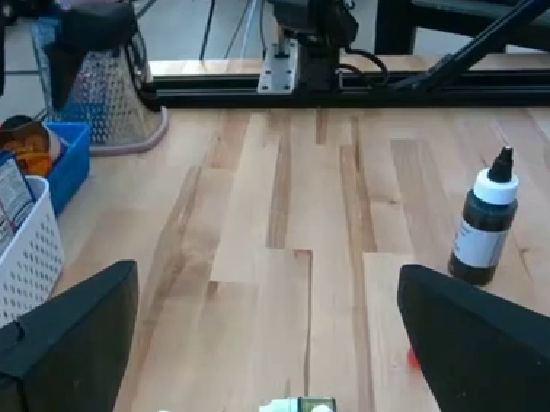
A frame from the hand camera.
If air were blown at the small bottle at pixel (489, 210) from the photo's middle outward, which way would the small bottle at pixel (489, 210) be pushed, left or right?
Right

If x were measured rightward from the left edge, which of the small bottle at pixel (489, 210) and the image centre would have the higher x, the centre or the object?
The object

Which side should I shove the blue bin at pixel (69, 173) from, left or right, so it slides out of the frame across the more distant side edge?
Left

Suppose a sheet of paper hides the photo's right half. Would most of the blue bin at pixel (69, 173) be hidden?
No

